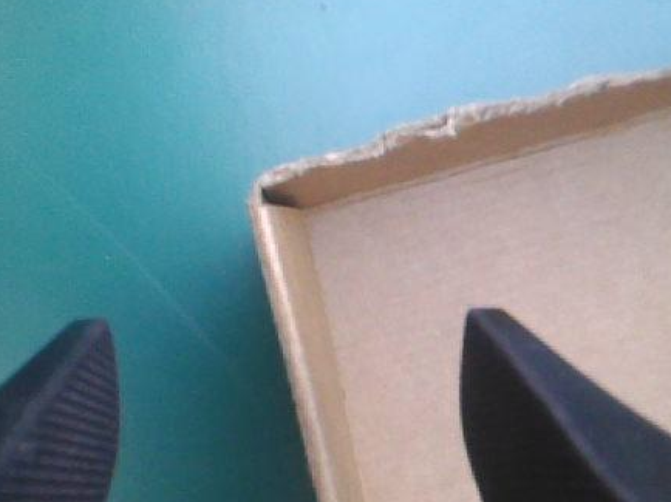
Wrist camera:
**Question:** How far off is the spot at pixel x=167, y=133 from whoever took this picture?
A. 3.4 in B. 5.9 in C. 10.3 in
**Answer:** C

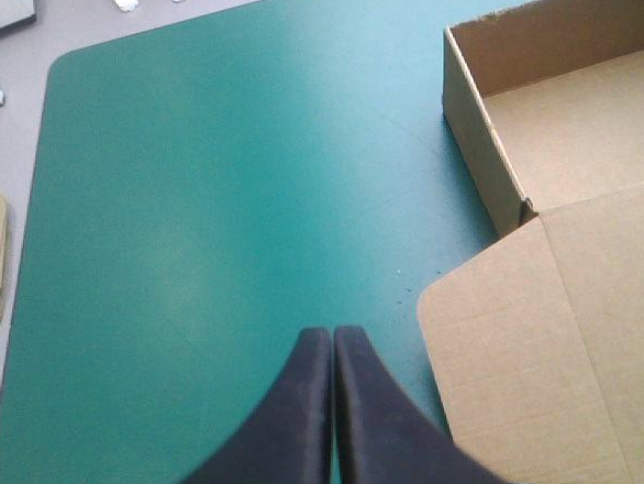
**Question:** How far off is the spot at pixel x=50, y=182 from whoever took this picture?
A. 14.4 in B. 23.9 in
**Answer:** B

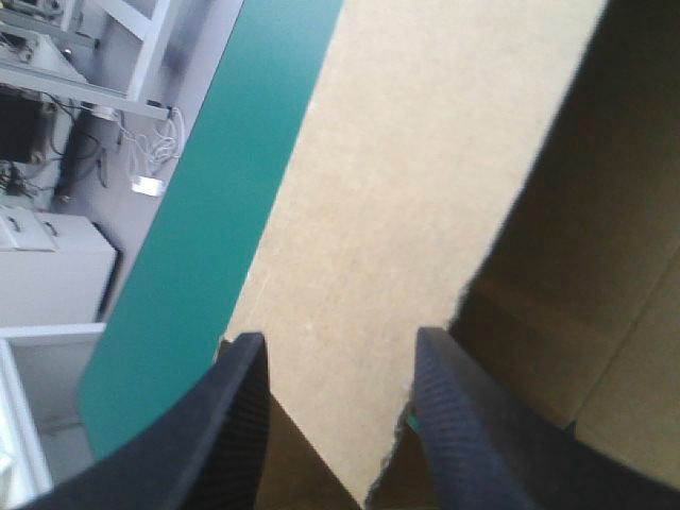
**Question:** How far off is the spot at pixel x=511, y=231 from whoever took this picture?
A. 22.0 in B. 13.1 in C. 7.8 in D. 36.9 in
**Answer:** B

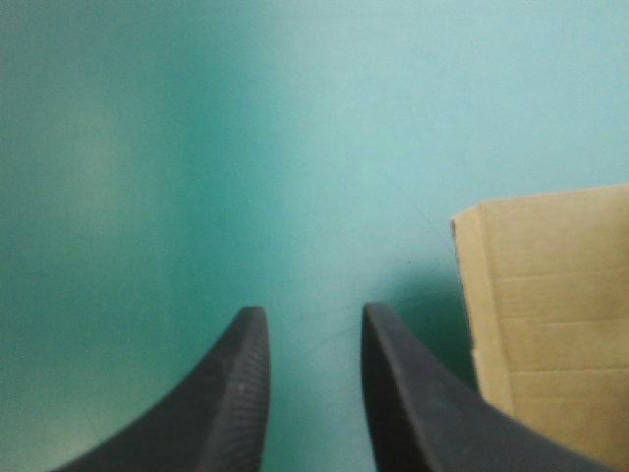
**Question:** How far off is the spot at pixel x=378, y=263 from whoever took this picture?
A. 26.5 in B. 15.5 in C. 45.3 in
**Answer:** B

